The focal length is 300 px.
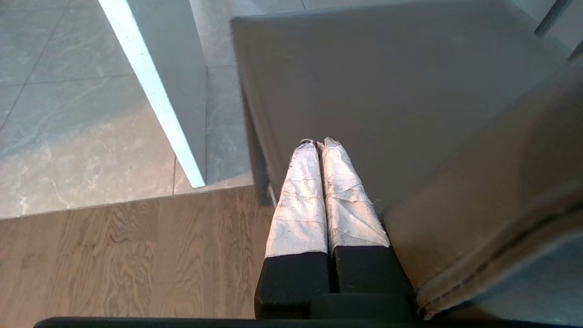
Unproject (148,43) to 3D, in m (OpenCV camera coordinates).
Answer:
(-0.263, -0.226, 0.536)

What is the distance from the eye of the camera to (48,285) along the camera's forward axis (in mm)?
743

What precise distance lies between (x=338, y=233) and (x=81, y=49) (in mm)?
1653

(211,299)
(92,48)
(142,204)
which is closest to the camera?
(211,299)

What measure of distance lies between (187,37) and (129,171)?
0.462 m

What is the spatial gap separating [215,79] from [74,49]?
2.268ft

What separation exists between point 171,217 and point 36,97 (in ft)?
2.661

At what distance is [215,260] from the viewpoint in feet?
2.586

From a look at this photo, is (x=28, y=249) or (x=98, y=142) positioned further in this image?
(x=98, y=142)

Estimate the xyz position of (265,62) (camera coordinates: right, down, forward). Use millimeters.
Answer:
(-31, -124, 349)

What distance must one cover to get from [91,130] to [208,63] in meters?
0.529

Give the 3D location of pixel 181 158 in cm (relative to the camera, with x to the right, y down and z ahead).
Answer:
(-29.4, -2.1, 78.9)

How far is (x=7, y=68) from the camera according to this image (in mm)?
1233

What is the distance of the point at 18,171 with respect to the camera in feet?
3.073

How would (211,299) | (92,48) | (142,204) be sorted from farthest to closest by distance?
(92,48)
(142,204)
(211,299)

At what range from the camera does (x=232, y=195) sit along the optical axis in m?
0.903

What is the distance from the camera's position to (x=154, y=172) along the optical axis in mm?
944

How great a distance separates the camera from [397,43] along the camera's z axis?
1.216 ft

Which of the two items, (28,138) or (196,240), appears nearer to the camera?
(196,240)

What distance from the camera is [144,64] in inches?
21.42

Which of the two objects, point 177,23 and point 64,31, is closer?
point 177,23

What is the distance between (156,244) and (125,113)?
562 millimetres

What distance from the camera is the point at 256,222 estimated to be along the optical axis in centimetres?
85.4
